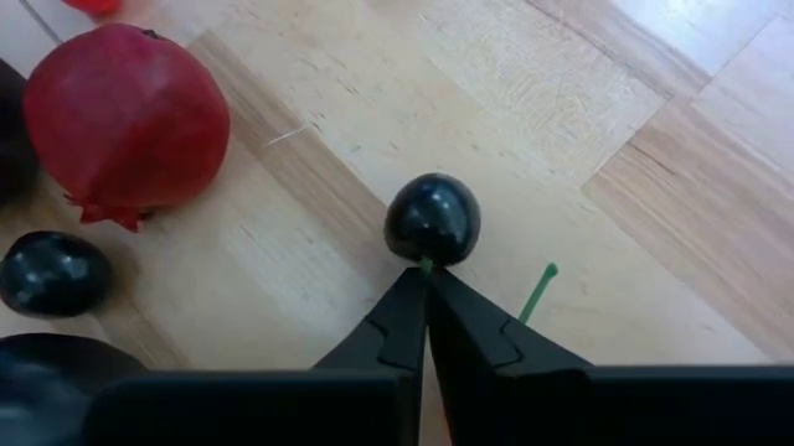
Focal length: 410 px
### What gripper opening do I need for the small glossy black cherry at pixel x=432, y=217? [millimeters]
24 millimeters

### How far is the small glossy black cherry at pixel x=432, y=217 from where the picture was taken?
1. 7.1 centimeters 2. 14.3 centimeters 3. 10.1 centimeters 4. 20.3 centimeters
3

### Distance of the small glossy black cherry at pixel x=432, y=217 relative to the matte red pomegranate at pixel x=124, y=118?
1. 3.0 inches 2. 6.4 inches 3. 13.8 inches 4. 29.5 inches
1

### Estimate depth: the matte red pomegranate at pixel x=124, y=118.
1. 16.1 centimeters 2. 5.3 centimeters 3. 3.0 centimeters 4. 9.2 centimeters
4

